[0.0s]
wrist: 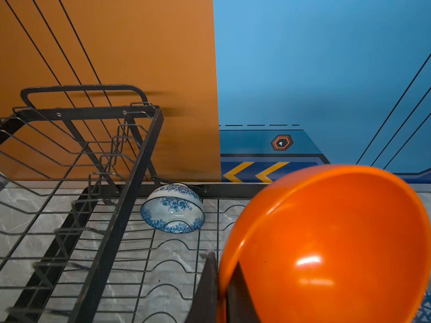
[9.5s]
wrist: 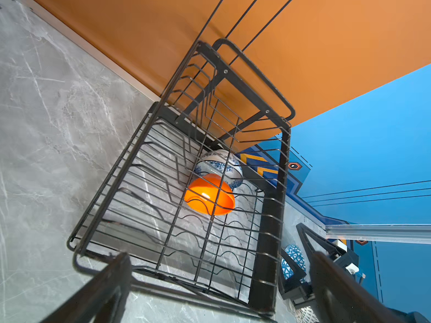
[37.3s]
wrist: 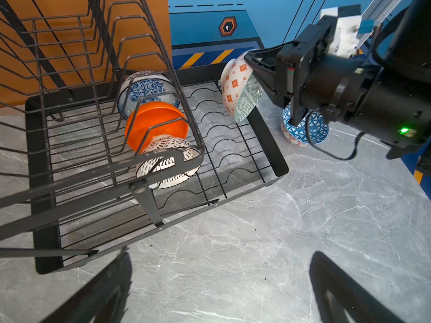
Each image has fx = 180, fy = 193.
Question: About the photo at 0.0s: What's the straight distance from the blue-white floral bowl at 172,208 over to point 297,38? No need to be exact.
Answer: My estimate is 0.36 meters.

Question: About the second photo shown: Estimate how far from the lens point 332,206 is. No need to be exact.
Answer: Its depth is about 0.68 meters.

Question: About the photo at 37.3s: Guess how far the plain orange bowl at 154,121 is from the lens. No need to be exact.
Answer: Somewhere near 0.33 meters.

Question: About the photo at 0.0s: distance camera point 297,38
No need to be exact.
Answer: Estimated at 0.26 meters.

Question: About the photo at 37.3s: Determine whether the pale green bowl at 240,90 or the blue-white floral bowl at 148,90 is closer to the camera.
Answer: It looks like the pale green bowl is nearer.

